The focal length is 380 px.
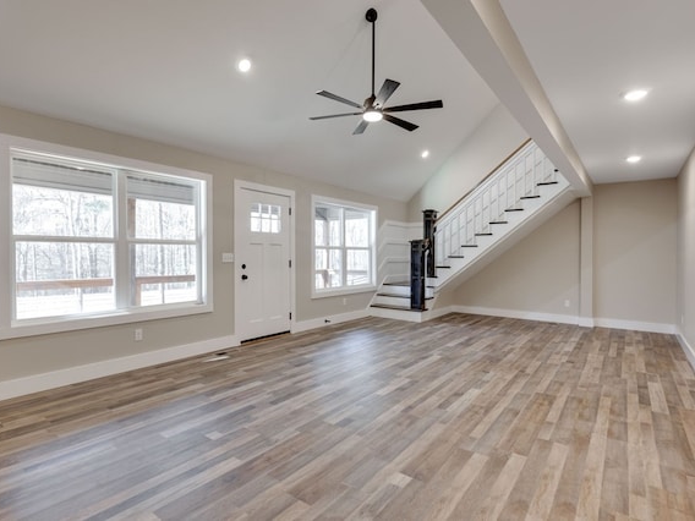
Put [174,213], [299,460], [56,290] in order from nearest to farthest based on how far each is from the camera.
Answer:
[299,460] → [56,290] → [174,213]

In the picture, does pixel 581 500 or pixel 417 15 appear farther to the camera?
pixel 417 15

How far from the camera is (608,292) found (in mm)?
6555

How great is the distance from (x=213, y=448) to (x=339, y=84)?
4.04 meters

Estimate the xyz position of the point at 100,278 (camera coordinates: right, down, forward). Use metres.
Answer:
(-2.60, 0.19, 3.98)

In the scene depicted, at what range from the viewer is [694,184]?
4409mm

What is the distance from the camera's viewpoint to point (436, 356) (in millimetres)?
4637

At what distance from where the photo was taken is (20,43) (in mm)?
2865

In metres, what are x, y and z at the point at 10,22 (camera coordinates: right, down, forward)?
(-2.43, -1.72, 2.72)

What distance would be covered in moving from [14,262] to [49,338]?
754 millimetres

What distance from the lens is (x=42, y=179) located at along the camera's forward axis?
3.58 meters

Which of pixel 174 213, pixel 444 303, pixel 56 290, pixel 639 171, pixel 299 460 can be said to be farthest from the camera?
pixel 444 303

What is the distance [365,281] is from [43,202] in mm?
5237

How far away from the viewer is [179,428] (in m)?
2.73

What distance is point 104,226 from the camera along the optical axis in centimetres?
400

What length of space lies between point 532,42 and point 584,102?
1.24m

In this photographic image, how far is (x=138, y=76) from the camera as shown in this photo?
3453 millimetres

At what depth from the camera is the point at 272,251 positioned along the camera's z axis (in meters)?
5.66

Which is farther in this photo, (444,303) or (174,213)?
(444,303)

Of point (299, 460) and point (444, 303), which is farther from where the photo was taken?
point (444, 303)

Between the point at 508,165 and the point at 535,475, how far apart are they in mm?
5463

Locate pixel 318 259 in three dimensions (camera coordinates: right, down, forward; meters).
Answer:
(-0.51, -0.01, 6.69)

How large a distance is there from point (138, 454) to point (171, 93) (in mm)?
3208
